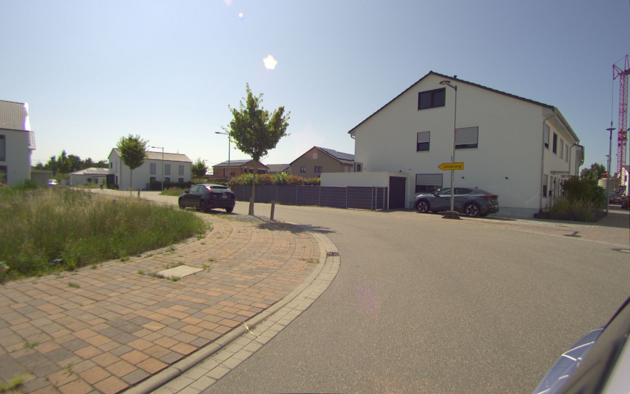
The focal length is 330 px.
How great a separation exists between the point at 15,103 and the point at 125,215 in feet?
130

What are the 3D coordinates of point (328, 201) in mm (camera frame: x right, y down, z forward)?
(1256, 561, 22923)

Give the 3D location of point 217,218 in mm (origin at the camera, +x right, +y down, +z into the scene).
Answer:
(-4026, 1037, 14047)

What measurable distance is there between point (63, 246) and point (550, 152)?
23503 millimetres

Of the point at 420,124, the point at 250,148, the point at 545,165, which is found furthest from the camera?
the point at 420,124

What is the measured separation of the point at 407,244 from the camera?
8.99m

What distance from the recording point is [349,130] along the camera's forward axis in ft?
88.5

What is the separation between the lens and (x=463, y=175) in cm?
2100

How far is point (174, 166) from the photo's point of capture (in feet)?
225

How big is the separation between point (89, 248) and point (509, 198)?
20595mm

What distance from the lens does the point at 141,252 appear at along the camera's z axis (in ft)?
21.9

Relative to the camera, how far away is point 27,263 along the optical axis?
16.8 feet

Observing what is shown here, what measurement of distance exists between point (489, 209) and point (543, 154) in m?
4.92

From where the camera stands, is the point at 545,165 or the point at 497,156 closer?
the point at 545,165

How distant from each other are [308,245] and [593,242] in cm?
830

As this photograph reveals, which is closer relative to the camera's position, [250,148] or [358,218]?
[250,148]

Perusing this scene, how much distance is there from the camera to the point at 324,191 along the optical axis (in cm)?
2329

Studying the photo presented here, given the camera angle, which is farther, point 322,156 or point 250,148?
point 322,156

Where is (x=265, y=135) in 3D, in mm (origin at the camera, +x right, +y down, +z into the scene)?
(-1957, -2433, 14165)

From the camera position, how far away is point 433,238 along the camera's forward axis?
1005 cm

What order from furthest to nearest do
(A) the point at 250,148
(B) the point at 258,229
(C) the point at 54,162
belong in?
1. (C) the point at 54,162
2. (A) the point at 250,148
3. (B) the point at 258,229

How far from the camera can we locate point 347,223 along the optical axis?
1358 cm

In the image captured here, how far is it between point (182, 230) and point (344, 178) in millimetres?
16566
